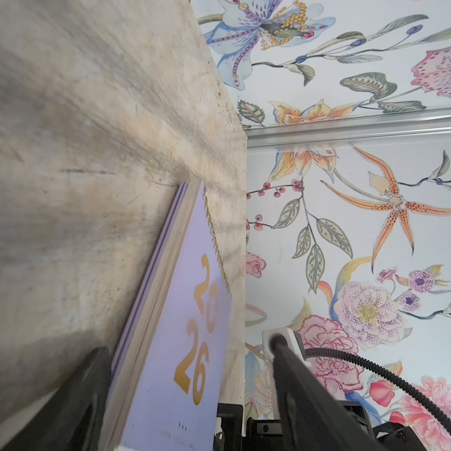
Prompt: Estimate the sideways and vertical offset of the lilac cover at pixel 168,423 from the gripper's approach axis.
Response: 0.013 metres left, 0.050 metres down.

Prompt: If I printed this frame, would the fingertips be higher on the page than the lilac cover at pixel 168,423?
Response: Yep.

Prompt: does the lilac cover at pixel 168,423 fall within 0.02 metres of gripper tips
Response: Nope.

